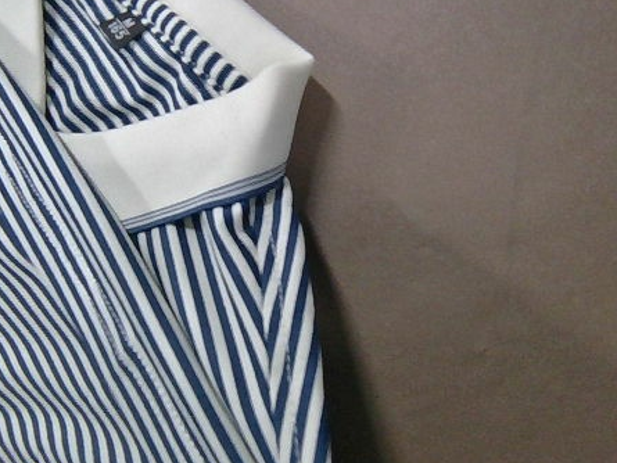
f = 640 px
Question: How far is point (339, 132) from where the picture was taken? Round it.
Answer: The camera is 22 cm from point (339, 132).

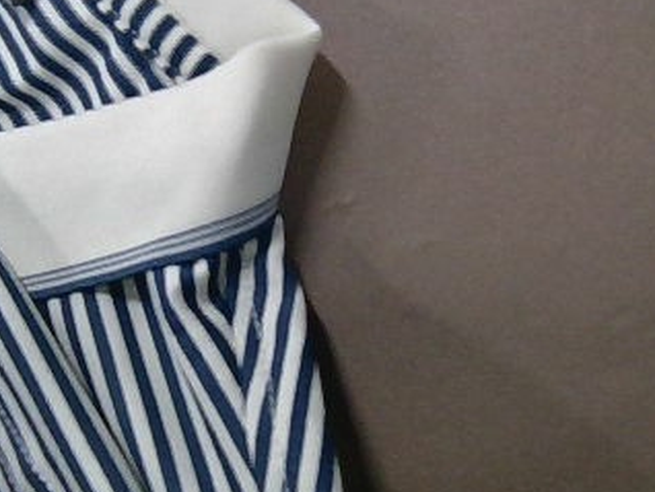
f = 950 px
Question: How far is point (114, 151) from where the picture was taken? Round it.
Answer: The camera is 21 cm from point (114, 151).

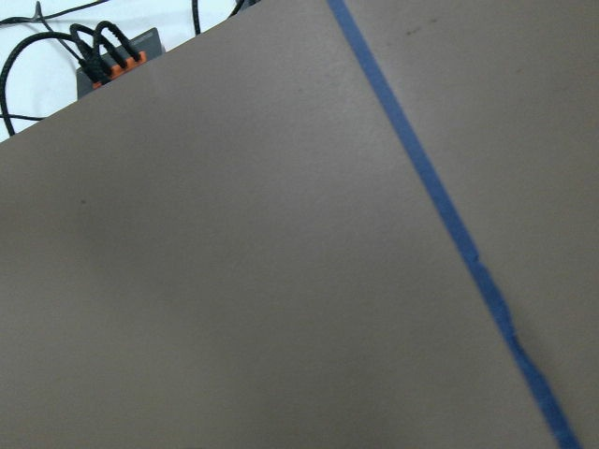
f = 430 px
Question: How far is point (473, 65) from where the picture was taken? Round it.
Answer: The camera is 27 cm from point (473, 65).

